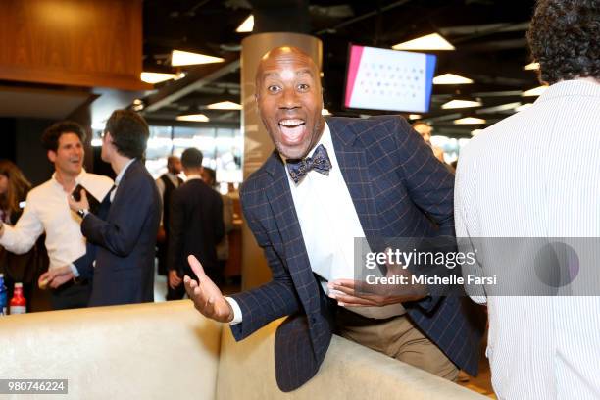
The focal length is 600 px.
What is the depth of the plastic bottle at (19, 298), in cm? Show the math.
Opposite edges: (18, 282), (18, 313)
Actual size: about 13.9 cm
Size in pixels = 313 - 282 = 31 px
Distance = focal length * actual size / size in pixels = 600 * 13.9 / 31 = 269.0 cm
